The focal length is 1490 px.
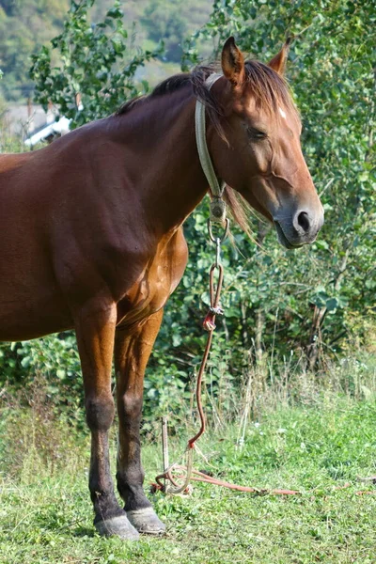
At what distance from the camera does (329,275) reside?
16469mm

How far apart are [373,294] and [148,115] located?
9.74m

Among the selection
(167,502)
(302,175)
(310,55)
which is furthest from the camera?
(310,55)

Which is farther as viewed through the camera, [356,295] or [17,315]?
[356,295]

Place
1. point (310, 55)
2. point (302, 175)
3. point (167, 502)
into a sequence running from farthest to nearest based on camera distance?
point (310, 55) → point (167, 502) → point (302, 175)

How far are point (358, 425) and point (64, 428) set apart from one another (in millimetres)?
4387

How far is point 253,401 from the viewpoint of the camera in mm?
14625

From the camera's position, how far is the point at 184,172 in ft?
24.3

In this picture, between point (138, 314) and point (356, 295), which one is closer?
point (138, 314)

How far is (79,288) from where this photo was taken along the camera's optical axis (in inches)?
288

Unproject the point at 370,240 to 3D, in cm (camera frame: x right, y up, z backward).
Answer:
(199, 46, -1623)

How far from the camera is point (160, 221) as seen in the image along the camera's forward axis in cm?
747

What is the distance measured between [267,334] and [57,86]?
401 cm

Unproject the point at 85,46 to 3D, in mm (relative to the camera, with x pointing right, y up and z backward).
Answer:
(-1075, 2459, -15578)

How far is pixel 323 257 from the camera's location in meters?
17.1

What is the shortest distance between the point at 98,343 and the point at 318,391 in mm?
7284

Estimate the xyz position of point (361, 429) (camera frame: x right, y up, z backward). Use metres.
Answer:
(1.31, -1.11, -11.25)

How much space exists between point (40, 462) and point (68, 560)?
6298 mm

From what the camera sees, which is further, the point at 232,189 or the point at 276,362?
the point at 276,362

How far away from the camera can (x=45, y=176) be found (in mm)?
7801

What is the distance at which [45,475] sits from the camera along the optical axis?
11.8m

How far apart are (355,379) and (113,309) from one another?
7.28 metres

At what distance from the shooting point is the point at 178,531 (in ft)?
25.5
